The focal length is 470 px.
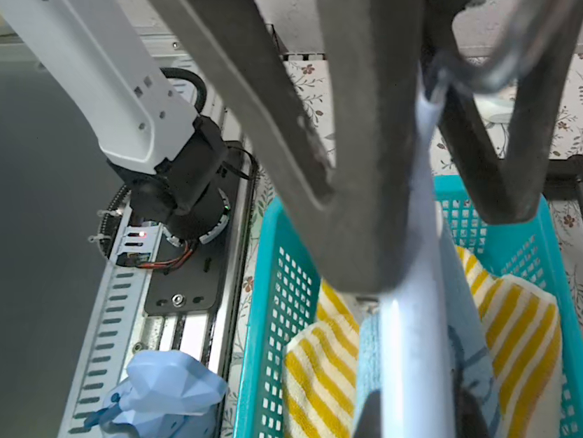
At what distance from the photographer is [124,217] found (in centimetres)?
60.1

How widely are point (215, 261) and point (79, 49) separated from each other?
9.88 inches

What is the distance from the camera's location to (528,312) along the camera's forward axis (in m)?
0.351

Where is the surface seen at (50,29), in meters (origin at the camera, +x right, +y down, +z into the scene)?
(-0.151, -0.119, 0.353)

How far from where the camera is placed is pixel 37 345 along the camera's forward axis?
0.560m

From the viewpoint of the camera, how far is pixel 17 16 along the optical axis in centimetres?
34.8

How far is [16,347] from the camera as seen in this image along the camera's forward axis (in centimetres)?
56.3

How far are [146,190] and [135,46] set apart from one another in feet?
0.426

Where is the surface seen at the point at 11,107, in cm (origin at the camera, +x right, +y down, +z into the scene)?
(-34.9, -14.4, 73.2)

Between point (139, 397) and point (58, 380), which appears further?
point (58, 380)

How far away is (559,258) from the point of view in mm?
374

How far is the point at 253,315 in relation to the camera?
405 mm

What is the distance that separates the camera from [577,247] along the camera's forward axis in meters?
0.480

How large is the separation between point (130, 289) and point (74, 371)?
79mm

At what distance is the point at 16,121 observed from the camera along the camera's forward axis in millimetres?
719

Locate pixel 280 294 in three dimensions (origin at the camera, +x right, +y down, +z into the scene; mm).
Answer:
(-4, 59, 440)

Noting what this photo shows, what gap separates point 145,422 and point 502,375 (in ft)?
0.870

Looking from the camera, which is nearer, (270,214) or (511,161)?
(511,161)

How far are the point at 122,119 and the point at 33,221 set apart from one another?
0.885 ft

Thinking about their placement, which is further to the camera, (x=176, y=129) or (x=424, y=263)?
(x=176, y=129)

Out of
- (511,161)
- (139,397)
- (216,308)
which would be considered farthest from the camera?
(216,308)

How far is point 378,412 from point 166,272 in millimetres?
490

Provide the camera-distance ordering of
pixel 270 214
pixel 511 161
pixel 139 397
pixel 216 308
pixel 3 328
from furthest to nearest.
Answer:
pixel 3 328 → pixel 216 308 → pixel 270 214 → pixel 139 397 → pixel 511 161
